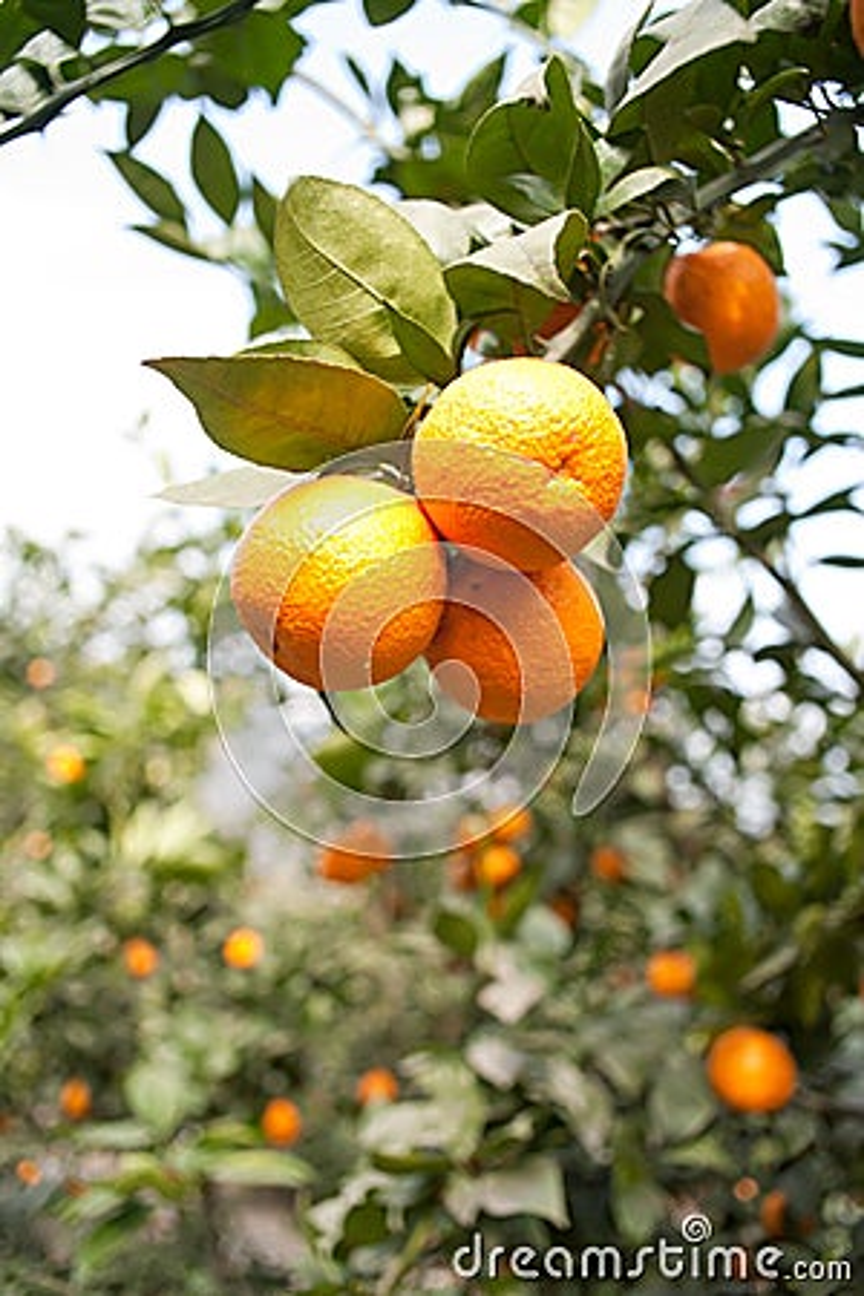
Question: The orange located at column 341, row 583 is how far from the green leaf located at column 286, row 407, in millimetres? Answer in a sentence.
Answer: The estimated distance from the orange located at column 341, row 583 to the green leaf located at column 286, row 407 is 60 mm.

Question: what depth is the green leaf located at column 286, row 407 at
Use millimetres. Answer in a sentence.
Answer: The green leaf located at column 286, row 407 sits 740 mm from the camera.

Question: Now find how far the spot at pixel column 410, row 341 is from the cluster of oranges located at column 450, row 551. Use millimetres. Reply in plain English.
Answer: Straight-line distance, the cluster of oranges located at column 450, row 551 to the spot at pixel column 410, row 341: 72 mm.

